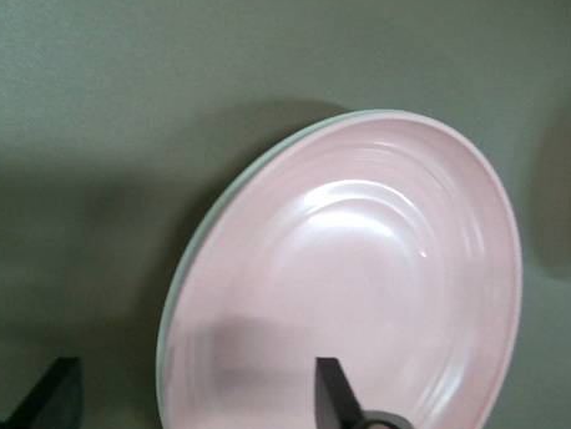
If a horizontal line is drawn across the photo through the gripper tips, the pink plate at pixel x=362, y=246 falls above it.
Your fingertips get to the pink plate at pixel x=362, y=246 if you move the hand 7 cm to the right, 3 cm up and 7 cm forward.
